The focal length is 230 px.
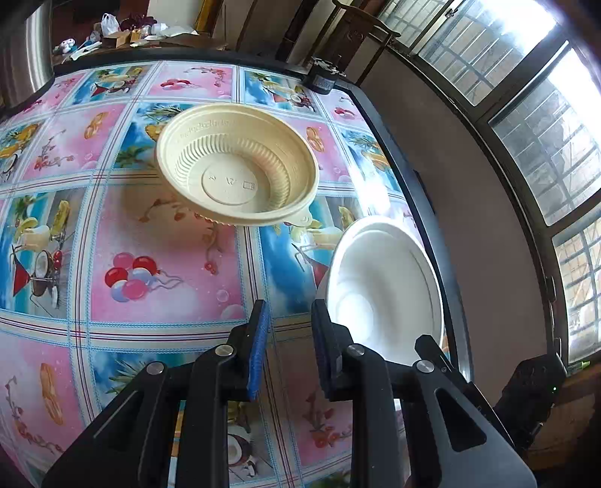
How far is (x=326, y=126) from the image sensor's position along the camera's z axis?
12.66 inches

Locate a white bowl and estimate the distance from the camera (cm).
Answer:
[382, 289], 20.4 cm

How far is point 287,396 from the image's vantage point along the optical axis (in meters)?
0.15

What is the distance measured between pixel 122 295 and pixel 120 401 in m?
0.12

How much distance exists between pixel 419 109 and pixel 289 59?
1102mm

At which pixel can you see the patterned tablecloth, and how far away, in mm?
(165, 240), 168 mm

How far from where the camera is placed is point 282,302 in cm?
18.6

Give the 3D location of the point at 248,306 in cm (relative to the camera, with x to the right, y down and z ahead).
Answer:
(-3.2, 4.6, 17.4)

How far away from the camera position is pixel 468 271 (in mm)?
764

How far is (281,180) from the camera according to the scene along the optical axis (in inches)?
8.95

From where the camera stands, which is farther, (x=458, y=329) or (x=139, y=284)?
(x=458, y=329)

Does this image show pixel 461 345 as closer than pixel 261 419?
No

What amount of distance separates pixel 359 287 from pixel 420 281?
0.205 ft

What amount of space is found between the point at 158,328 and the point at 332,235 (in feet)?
0.60

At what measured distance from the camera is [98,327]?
0.12m

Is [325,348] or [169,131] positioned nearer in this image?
[325,348]

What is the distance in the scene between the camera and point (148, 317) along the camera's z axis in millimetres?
140

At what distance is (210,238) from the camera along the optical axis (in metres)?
0.18

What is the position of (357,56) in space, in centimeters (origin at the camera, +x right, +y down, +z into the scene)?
(43.2, -121.0, 106.3)

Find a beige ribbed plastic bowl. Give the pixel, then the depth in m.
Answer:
(237, 165), 0.225 m
